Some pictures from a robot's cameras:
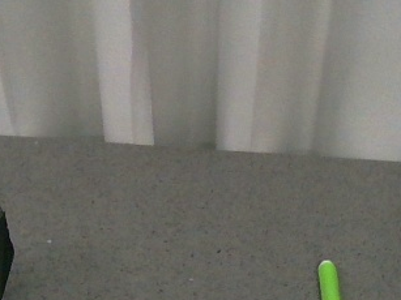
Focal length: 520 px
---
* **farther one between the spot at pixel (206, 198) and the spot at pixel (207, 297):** spot at pixel (206, 198)
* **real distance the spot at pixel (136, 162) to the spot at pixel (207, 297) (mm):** 218
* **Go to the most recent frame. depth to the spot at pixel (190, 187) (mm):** 590
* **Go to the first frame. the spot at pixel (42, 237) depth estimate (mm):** 516
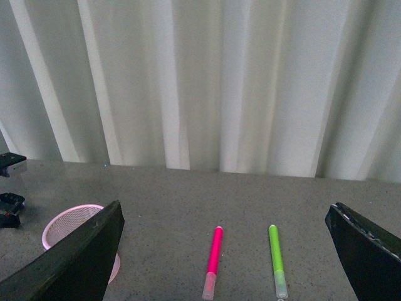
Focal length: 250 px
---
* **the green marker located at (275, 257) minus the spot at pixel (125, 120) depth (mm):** -210
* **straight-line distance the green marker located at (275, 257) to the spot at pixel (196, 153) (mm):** 335
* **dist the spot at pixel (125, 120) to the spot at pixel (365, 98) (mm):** 543
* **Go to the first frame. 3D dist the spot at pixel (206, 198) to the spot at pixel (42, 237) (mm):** 175
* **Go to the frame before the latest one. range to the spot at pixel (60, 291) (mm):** 461
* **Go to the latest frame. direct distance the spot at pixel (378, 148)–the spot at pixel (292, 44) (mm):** 318
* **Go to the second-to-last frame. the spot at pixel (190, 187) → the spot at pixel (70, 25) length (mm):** 248
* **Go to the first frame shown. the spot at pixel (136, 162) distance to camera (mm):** 627
